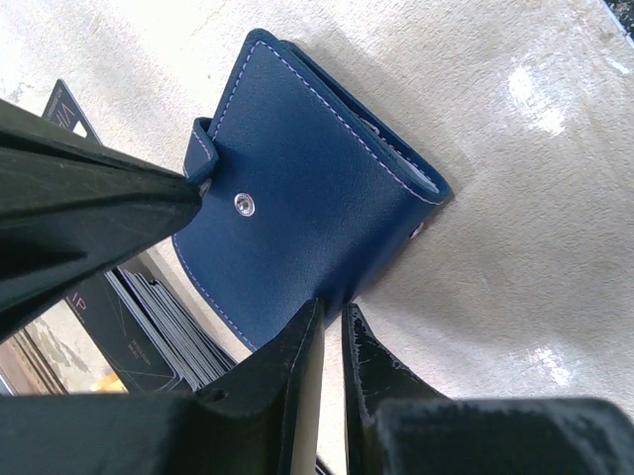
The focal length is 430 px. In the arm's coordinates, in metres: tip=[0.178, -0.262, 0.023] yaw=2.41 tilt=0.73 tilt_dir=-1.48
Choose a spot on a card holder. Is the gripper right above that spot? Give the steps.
Card holder: pixel (321, 190)
Where the gripper would land: (354, 294)
Gap right in the image ~ -0.002 m
Gap up in the image ~ 0.043 m
Image right, in the arm's axes = (cos(yaw), sin(yaw)) = (cos(2.41), sin(2.41)) = (-0.744, 0.668)
Image up, in the arm's axes = (-sin(yaw), cos(yaw)) = (-0.668, -0.744)
Move = gap right * image right + gap up * image up = -0.002 * (-0.744, 0.668) + 0.043 * (-0.668, -0.744) = (-0.027, -0.033) m
Target = tip + move = (0.178, -0.262) + (-0.027, -0.033) = (0.151, -0.295) m
Distance to move = sqrt((-0.027)**2 + (-0.033)**2) = 0.043 m
Lined up (within 0.02 m)? 0.043 >= 0.02, so no
